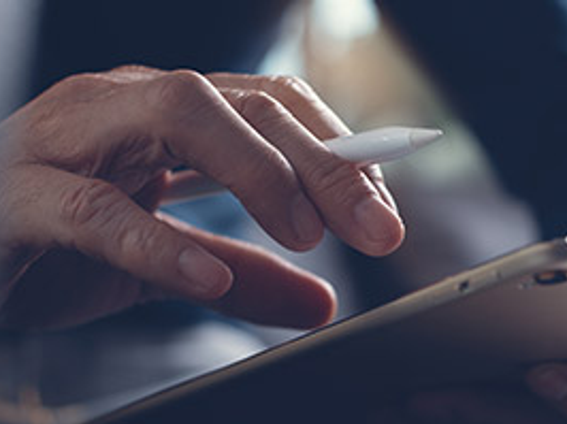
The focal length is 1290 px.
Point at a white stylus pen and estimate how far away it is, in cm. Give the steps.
Position in the image: (342, 148)
Edge pixels: (165, 199), (440, 131)
Apparent span = sqrt((440 - 165)^2 + (199 - 131)^2) = 283 px
Real span: about 9.5 cm
Depth = focal length * real span / apparent span = 1290 * 9.5 / 283 = 43.3 cm
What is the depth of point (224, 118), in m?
0.423
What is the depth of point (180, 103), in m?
0.420
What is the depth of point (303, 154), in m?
0.433
